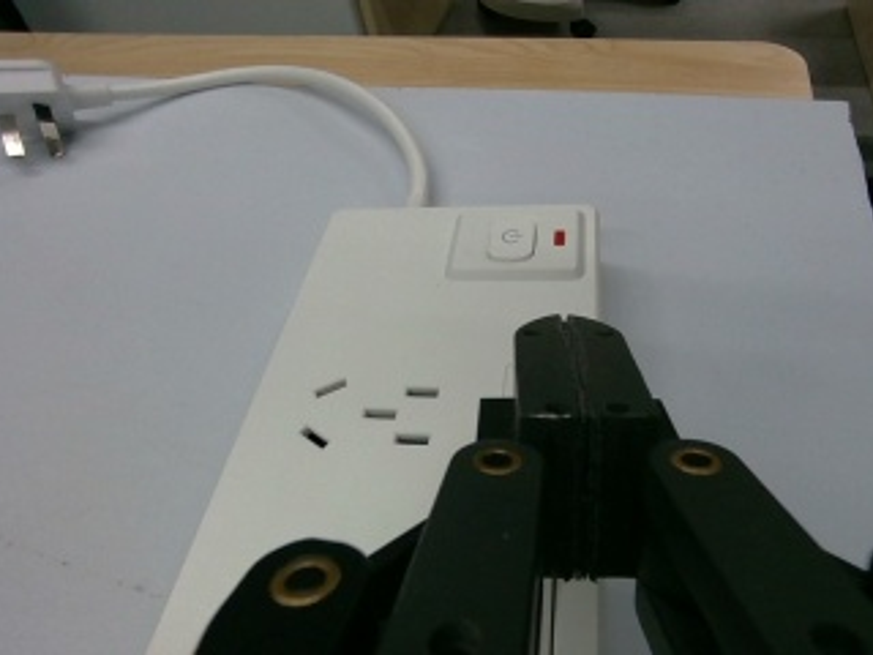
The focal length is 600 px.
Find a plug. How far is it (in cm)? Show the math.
Pixel: (20, 99)
Edge pixels: (16, 61), (16, 156)
Span in pixels = 156 - 61 = 95 px
Physical span ≈ 4.1 cm
Depth = focal length * physical span / span in pixels = 600 * 4.1 / 95 = 25.9 cm
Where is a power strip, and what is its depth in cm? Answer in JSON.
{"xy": [429, 279], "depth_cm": 16.5}
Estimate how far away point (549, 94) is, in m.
0.267
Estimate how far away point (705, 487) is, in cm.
6.7
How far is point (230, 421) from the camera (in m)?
0.170
